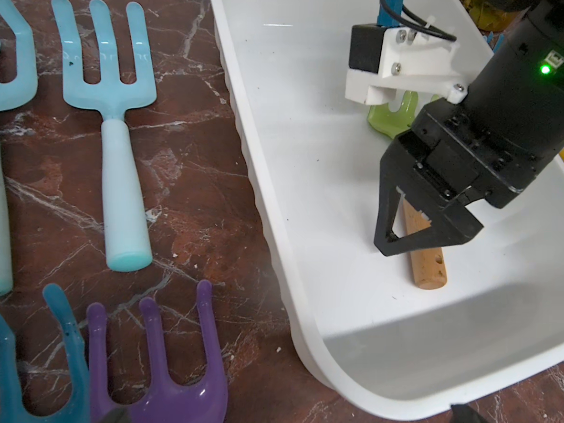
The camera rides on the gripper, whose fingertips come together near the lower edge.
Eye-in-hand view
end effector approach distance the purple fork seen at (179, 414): 0.06 m.
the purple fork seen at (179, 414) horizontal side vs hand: Left.
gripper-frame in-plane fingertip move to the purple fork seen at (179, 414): Left by 0.06 m / down by 0.07 m.
